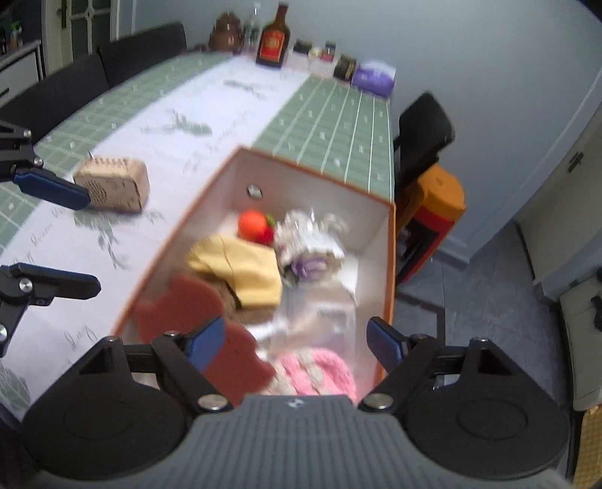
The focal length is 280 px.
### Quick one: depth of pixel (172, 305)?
19.1 cm

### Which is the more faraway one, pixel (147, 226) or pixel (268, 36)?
pixel (268, 36)

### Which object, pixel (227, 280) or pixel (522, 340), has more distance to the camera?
pixel (522, 340)

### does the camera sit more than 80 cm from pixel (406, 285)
yes

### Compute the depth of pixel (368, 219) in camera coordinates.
36.7 cm

